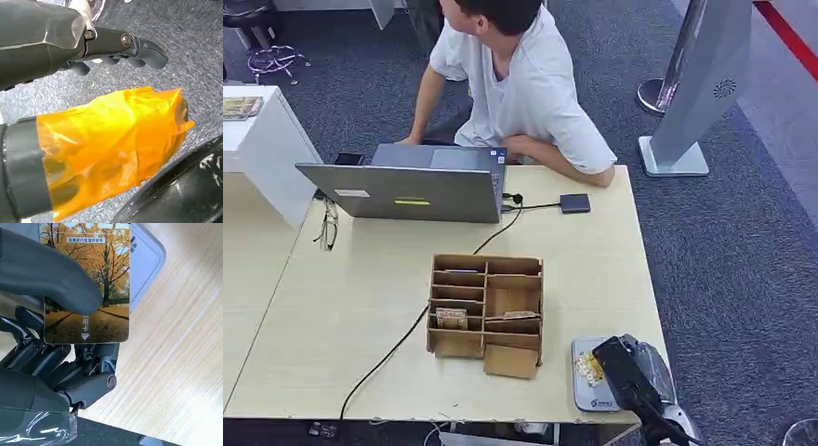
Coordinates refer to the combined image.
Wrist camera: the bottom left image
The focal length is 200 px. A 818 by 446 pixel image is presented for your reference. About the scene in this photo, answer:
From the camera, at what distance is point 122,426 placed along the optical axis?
24.6 cm

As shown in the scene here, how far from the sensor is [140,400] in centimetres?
24.0

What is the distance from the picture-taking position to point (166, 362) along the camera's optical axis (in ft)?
0.752

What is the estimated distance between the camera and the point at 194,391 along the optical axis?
259mm

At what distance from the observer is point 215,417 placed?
292mm

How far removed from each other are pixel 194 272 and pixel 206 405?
0.179m

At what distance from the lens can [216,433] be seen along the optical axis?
0.308 metres

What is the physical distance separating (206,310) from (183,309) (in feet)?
0.093

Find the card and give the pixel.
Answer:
[111,321]

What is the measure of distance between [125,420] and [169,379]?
7.2 cm

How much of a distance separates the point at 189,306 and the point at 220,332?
56mm

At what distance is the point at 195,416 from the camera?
0.914 ft

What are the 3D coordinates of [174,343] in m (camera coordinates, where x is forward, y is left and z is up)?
(0.223, -0.068, -0.010)

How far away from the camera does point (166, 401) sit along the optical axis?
252 millimetres

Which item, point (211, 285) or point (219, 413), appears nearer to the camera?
point (211, 285)

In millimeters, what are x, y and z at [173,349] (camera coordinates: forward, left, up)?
(225, -68, -17)

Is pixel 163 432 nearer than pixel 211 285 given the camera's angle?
No
